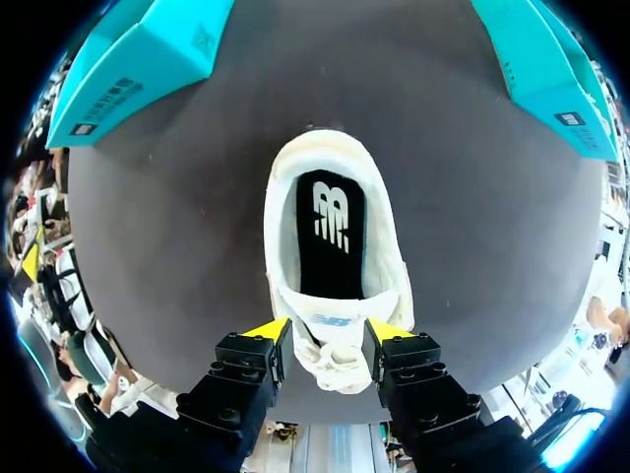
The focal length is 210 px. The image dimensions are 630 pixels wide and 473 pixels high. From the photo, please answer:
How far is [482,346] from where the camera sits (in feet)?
0.887

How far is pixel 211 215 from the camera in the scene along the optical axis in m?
0.211

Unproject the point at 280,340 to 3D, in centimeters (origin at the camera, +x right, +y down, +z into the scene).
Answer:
(-2.4, 4.8, 9.3)

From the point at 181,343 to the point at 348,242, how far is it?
353 mm

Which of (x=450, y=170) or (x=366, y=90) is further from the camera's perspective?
(x=450, y=170)

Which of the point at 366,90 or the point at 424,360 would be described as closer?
the point at 424,360

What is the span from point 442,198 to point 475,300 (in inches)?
6.49

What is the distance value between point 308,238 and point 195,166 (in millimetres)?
164

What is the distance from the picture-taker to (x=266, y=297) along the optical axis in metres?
0.239

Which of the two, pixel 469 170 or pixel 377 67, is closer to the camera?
pixel 377 67

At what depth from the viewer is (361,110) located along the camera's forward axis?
0.591 ft

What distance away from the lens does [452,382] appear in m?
0.054

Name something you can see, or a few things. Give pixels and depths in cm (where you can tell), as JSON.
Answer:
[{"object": "tongue", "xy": [329, 330]}, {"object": "black insole", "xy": [329, 232], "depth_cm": 17.4}]

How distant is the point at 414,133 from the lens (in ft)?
0.607

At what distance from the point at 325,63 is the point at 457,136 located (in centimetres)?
16.9

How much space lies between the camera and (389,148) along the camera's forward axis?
0.191m

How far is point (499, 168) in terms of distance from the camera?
0.189m

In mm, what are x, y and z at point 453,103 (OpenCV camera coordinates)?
(146, -163, 171)
